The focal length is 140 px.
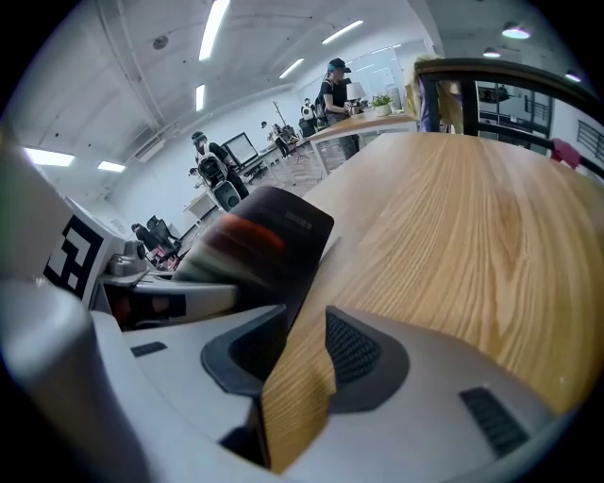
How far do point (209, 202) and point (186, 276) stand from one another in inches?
199.65

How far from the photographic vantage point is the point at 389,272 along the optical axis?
13.2 centimetres

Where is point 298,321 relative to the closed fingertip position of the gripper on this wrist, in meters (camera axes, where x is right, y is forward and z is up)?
(-0.002, 0.029, -0.036)

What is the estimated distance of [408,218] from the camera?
0.164m

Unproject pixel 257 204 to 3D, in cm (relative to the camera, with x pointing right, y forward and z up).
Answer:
(-6.1, 16.5, 3.9)

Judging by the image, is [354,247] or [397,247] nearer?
[397,247]

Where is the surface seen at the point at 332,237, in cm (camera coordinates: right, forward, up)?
(3.7, 19.9, -0.2)

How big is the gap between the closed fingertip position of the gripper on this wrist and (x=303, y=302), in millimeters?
48

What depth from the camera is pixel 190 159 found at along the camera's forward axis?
345.2 centimetres

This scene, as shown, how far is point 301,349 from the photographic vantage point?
11.4 cm

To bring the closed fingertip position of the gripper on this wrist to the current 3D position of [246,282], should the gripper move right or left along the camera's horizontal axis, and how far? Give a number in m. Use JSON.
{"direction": "left", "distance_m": 0.056}

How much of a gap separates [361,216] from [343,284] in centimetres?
10.8

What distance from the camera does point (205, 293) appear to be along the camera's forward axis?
0.098 metres

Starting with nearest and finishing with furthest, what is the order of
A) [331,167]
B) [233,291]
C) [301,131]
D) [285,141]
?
[233,291] < [331,167] < [285,141] < [301,131]

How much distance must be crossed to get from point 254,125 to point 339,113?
4097mm

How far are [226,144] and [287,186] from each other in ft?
4.354

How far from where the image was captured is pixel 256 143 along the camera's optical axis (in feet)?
14.185

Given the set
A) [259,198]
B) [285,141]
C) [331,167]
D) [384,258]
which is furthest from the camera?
[285,141]

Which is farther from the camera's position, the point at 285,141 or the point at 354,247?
the point at 285,141

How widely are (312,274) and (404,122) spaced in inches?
39.97

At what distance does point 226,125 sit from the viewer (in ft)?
11.830

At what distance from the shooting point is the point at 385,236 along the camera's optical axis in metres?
0.162

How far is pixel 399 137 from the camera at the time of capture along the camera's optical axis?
1.239 ft

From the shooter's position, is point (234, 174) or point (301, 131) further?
point (301, 131)

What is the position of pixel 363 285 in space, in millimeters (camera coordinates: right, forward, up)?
(58, 135, -50)

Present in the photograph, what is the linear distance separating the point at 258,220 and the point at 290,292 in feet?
0.298

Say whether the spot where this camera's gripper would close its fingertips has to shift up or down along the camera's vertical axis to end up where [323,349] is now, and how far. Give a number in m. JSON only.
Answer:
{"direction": "down", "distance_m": 0.049}
